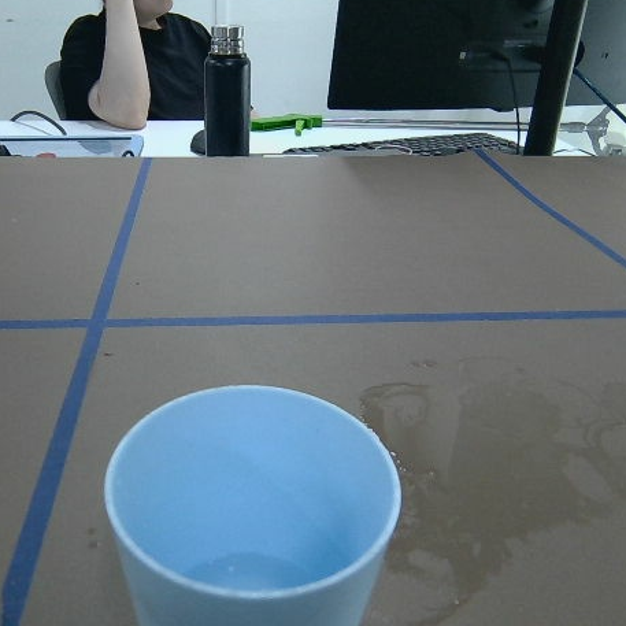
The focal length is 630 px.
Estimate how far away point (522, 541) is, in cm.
25.4
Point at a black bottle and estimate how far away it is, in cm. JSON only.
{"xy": [226, 95], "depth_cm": 94.2}
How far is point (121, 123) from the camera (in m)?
1.264
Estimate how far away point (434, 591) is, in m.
0.233
